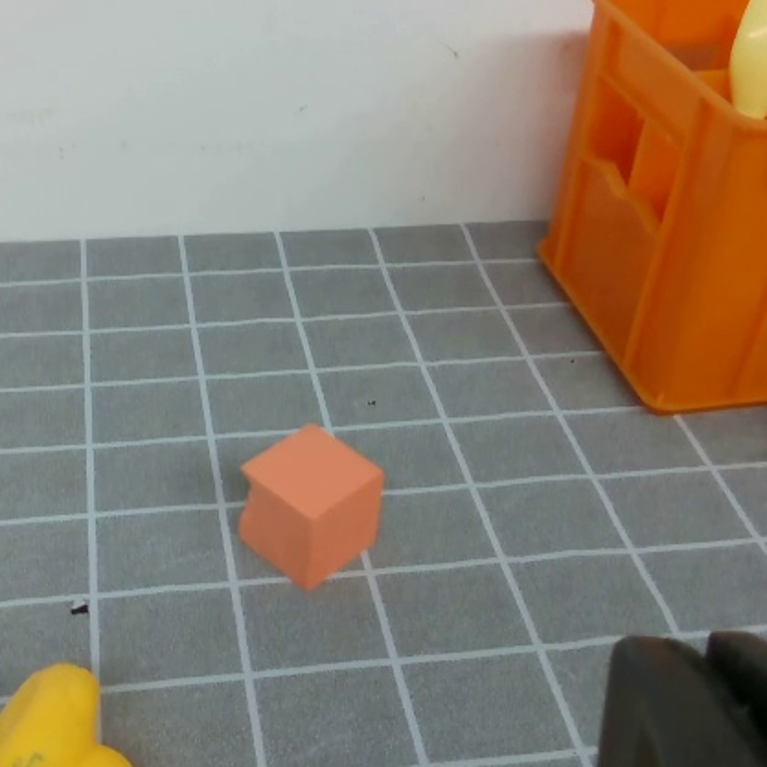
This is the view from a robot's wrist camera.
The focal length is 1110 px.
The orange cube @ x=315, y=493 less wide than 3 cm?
No.
